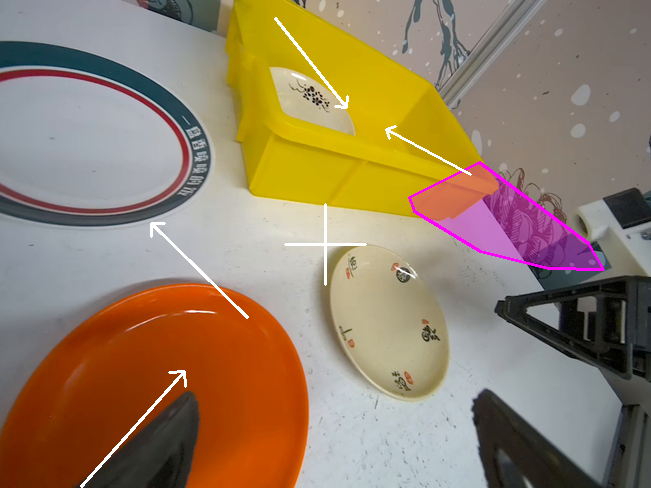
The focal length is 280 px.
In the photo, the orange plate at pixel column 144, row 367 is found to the left of the gripper.
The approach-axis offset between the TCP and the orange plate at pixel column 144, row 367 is 6.1cm.
